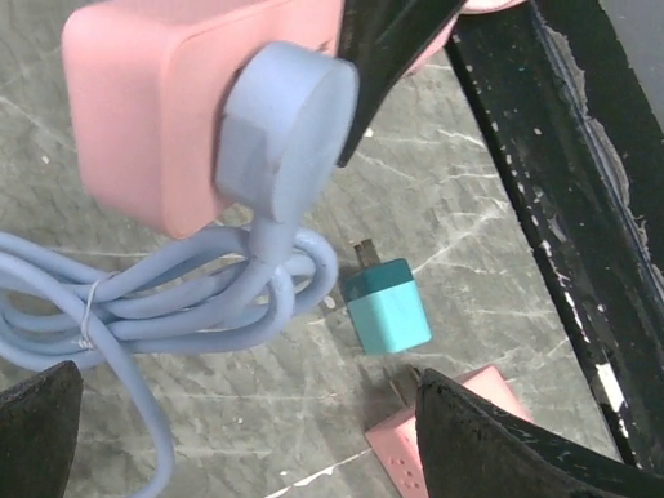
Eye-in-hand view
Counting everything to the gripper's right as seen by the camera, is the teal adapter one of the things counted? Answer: Yes.
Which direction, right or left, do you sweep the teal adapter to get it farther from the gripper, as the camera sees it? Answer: Right.
